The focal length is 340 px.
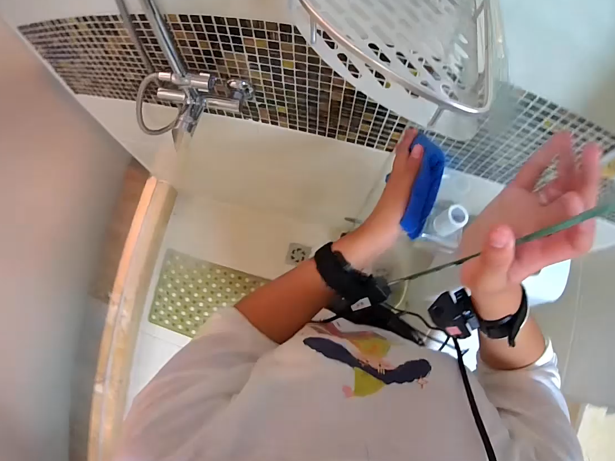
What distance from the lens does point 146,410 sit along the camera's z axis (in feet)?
0.69

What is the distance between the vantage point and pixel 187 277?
55.21 inches

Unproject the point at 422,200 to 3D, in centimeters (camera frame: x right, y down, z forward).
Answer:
(12.0, -3.1, 34.4)

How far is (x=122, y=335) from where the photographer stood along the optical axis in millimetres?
1227

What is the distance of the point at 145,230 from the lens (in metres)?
1.34

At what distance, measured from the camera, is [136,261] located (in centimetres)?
131.0

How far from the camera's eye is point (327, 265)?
38.8 centimetres

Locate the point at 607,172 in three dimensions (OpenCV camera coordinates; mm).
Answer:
(625, -113, 503)

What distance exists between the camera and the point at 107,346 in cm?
118.4

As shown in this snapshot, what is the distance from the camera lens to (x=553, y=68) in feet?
1.23

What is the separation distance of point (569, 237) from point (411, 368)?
200 mm

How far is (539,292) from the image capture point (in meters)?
0.81

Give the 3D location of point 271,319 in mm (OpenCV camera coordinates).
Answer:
(-42, 102, 384)
